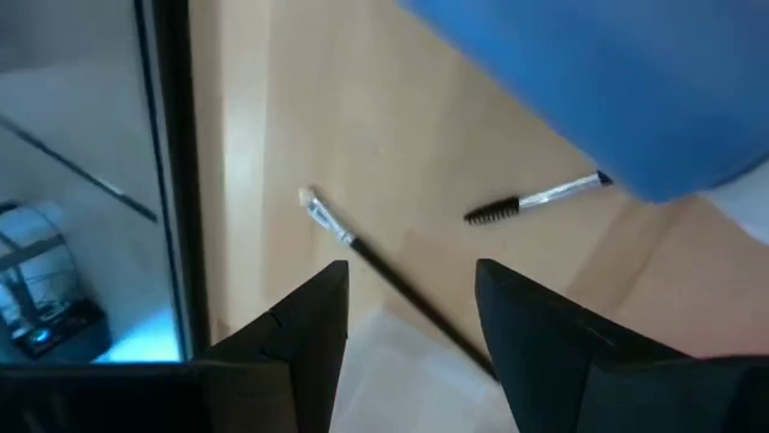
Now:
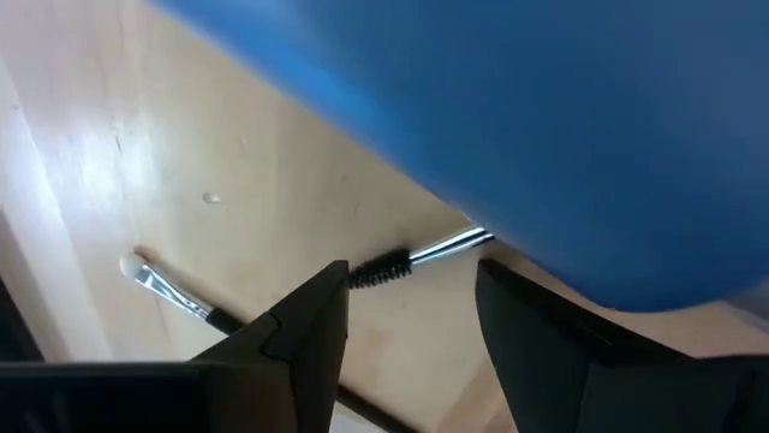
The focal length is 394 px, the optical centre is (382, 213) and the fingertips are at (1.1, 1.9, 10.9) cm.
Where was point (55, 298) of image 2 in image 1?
[235, 222]
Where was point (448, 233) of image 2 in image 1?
[558, 184]
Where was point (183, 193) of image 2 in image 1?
[357, 146]
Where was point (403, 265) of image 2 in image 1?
[512, 208]
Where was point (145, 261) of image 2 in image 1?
[316, 196]
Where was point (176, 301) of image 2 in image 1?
[330, 229]
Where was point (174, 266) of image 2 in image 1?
[335, 201]
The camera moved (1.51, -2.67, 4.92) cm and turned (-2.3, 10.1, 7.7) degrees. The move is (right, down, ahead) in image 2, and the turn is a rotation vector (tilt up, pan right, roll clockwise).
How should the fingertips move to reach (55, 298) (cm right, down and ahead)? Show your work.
In image 1: (235, 222)
Lens distortion: small
Without the rotation = (235, 222) rotated by (2.3, -10.1, -7.7) degrees = (152, 233)
Disparity in x = 152 - 55 = 97 px
Pixels from centre = 152 - 382 = -230 px
Depth = (focal length * move right - pixels from centre * move ahead) / disparity = (394 * 1.51 - (-230) * 4.92) / 97 = (594.94 - (-1131.6)) / 97 = 1726.54 / 97 = 17.8 cm
Right of the camera ~ -15.0 cm
Down from the camera ~ 3.9 cm
Offset = (right, down, depth) - fingertips = (-15.0, 3.9, 17.8) - (1.1, 1.9, 10.9) = (-16.1, 2.0, 6.9) cm
Is that point where the fingertips would close? no
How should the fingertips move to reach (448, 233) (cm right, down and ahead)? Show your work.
In image 1: (558, 184)
Lens distortion: small
Without the rotation = (558, 184) rotated by (2.3, -10.1, -7.7) degrees = (475, 153)
Disparity in y = 153 - 233 = -80 px
Pixels from centre = 153 - 213 = -60 px
Depth = (focal length * move down - pixels from centre * move ahead) / disparity = (394 * (-2.67) - (-60) * 4.92) / (-80) = (-1051.98 - (-295.2)) / (-80) = -756.78 / (-80) = 9.5 cm
Right of the camera = (x - centre x) * depth / focal length = (448 - 382) * 9.5 / 394 = 1.6 cm
Down from the camera = (y - centre y) * depth / focal length = (233 - 213) * 9.5 / 394 = 0.5 cm
Offset = (right, down, depth) - fingertips = (1.6, 0.5, 9.5) - (1.1, 1.9, 10.9) = (0.5, -1.4, -1.4) cm
Is that point where the fingertips would close? no
